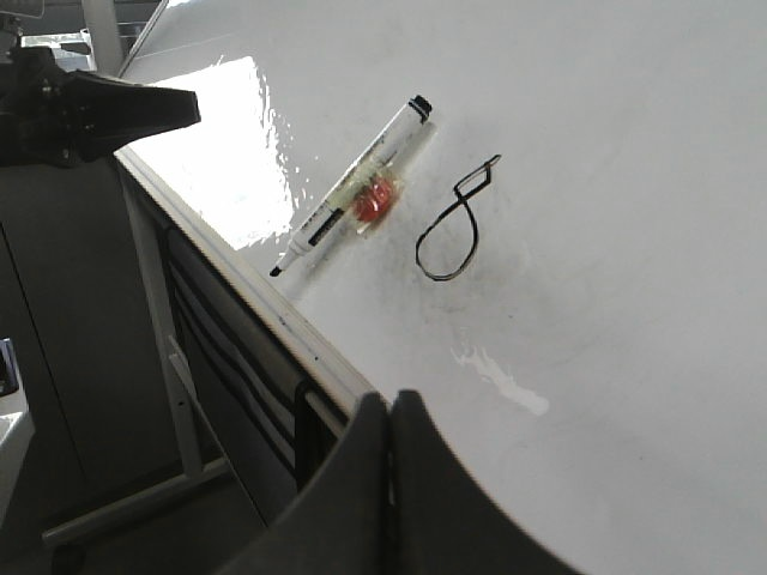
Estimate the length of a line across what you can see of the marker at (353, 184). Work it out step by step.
Physical size ≈ 14.7 cm
Opposite edges: (273, 276), (427, 100)
Size in pixels = √((427 − 273)² + (276 − 100)²) = 234 px
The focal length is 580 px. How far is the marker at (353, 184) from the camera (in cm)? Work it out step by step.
Depth = focal length × physical size ÷ size in pixels = 580 × 14.7 ÷ 234 = 36.4 cm
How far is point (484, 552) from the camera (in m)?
0.063
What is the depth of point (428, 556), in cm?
6.2
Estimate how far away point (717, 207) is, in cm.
22.6
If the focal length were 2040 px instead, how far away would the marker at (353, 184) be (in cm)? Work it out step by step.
Depth = focal length × physical size ÷ size in pixels = 2040 × 14.7 ÷ 234 = 128.2 cm
